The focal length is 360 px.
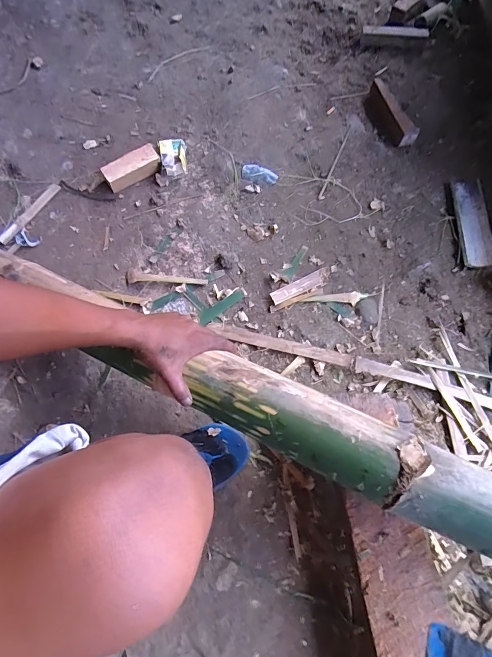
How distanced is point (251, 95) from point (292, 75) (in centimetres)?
18.7

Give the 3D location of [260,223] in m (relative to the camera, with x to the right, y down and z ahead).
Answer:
(0.033, -0.237, 0.805)

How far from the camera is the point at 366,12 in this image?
1.225 metres

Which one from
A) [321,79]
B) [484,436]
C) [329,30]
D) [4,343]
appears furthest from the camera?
[329,30]

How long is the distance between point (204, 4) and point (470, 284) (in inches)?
49.41

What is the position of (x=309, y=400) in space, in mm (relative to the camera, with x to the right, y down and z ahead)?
(82, 94, 463)

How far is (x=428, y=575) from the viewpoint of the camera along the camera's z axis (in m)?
0.466

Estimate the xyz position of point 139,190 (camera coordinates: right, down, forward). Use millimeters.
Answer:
(-249, -321, 829)

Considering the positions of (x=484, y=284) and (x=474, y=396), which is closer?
(x=474, y=396)

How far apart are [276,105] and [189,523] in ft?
3.407

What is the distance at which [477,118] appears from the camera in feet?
3.225

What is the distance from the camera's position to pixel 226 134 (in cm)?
89.7

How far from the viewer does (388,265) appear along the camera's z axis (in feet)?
2.592

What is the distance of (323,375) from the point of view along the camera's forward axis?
2.240ft

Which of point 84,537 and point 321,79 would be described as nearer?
point 84,537

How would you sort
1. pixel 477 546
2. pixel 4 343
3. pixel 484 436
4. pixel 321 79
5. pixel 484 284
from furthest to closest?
pixel 321 79, pixel 484 284, pixel 484 436, pixel 477 546, pixel 4 343

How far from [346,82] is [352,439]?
3.531ft

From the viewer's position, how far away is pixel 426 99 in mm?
1018

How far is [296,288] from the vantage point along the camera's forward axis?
29.70 inches

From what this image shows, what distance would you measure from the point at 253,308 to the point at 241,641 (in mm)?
544

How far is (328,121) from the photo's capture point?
96.4 cm

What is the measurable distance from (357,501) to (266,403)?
0.197m

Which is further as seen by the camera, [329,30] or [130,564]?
[329,30]
